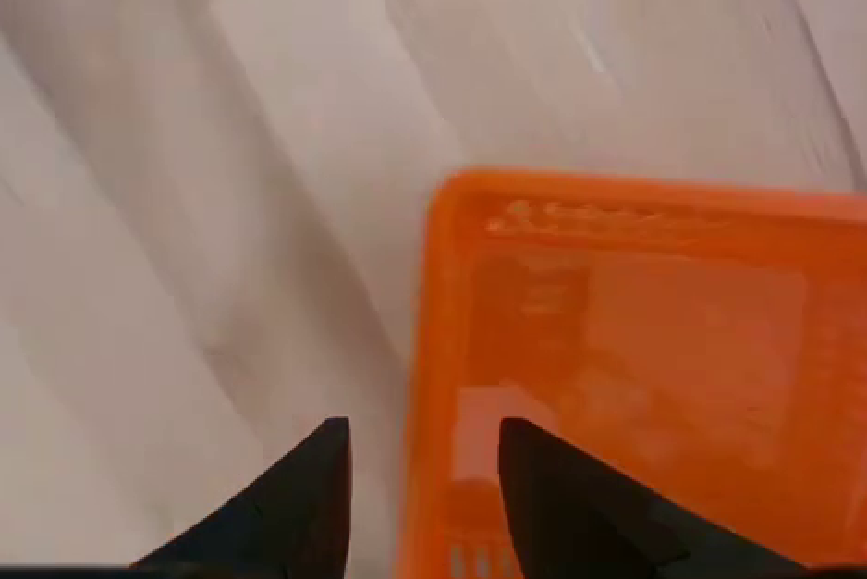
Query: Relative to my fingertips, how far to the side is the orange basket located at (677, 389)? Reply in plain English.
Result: The arm's lateral step to align the jaws with the orange basket located at (677, 389) is 0.072 m to the right.
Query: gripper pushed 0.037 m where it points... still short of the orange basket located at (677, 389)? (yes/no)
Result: yes
